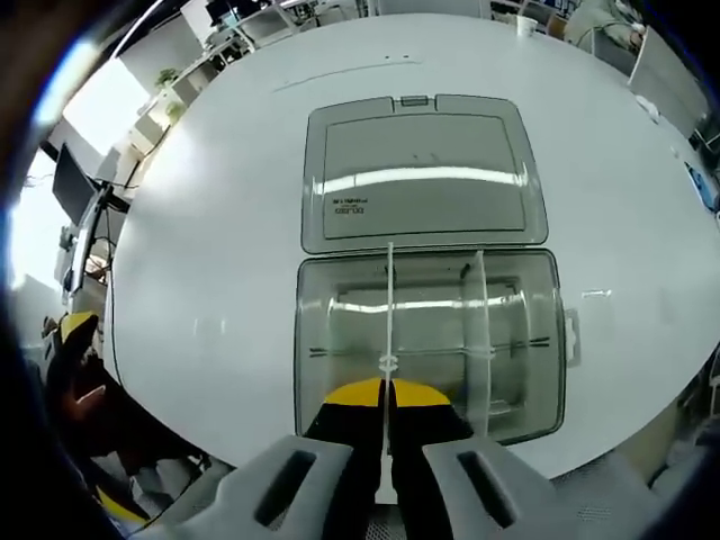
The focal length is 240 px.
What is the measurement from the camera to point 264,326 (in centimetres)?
18.2

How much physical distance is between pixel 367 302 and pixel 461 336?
7.3cm

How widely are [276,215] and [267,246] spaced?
3.4 centimetres

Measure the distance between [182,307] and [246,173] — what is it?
7.17 inches

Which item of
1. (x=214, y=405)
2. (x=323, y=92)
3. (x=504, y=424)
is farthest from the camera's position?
(x=323, y=92)

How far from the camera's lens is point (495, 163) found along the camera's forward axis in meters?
0.13

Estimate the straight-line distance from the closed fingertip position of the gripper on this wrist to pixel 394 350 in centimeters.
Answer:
3.4

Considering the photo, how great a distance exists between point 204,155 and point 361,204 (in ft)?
1.21

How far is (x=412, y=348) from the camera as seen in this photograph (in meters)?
0.16

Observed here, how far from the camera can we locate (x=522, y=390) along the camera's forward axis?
13.6 cm

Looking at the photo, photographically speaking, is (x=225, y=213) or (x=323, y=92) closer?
(x=225, y=213)

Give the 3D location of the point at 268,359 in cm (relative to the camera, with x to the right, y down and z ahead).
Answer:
(-9.1, 7.1, 17.3)

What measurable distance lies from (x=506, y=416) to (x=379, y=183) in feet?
0.62

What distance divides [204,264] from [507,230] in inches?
11.43

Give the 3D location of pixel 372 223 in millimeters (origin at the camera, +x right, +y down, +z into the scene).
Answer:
(-3, -32, 146)

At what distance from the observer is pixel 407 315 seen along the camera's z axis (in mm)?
167

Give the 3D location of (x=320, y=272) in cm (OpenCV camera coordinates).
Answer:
(-3.7, -0.1, 14.7)

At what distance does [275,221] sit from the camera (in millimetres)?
213

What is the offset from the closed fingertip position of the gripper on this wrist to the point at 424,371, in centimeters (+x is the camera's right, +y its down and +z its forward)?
(2.1, 1.3, 2.6)

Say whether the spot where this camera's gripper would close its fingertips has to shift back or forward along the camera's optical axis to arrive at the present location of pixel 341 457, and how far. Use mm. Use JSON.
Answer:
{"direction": "back", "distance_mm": 77}

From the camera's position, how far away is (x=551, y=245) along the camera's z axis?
0.538ft

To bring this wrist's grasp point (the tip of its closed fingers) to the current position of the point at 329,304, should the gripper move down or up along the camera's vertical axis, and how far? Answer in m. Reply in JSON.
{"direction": "up", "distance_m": 0.032}

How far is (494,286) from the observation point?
0.532 feet

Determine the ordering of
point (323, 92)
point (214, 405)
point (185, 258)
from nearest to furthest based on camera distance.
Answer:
1. point (214, 405)
2. point (185, 258)
3. point (323, 92)

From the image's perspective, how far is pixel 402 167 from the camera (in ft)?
0.47

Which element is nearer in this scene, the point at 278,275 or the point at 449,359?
the point at 449,359
